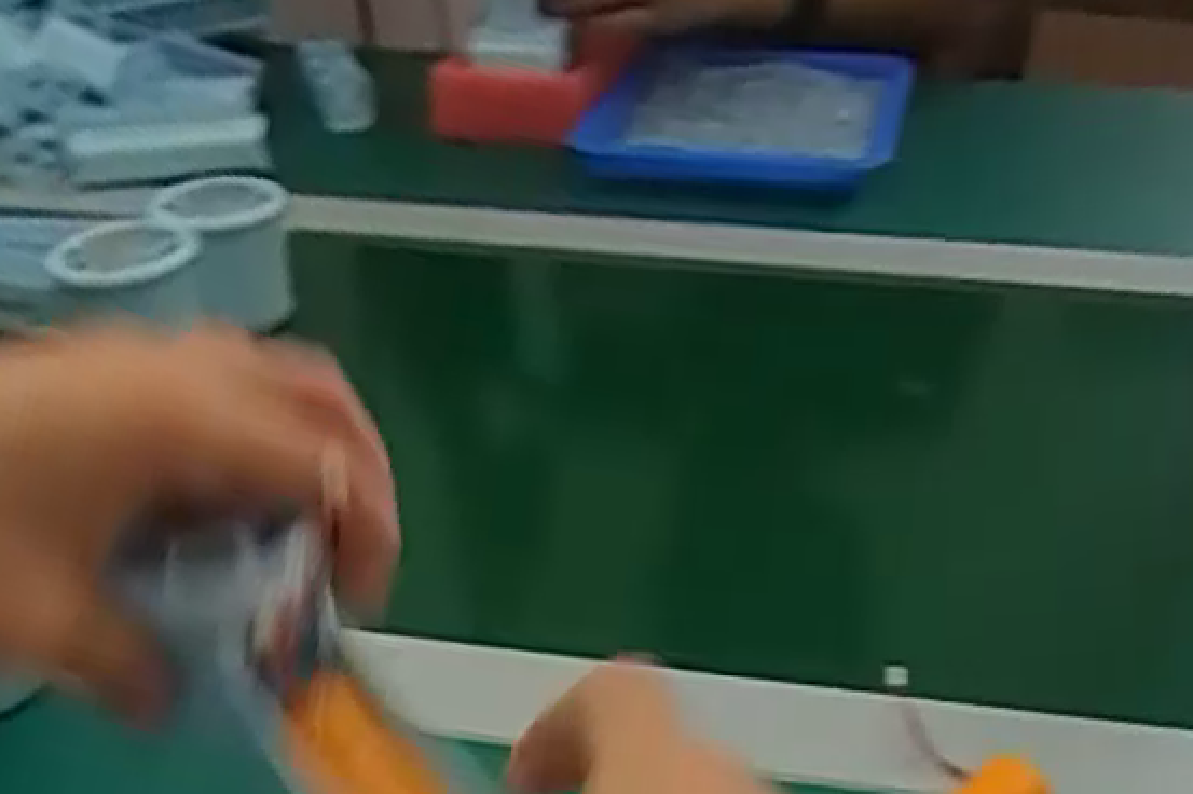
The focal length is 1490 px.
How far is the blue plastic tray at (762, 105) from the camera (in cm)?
90.1
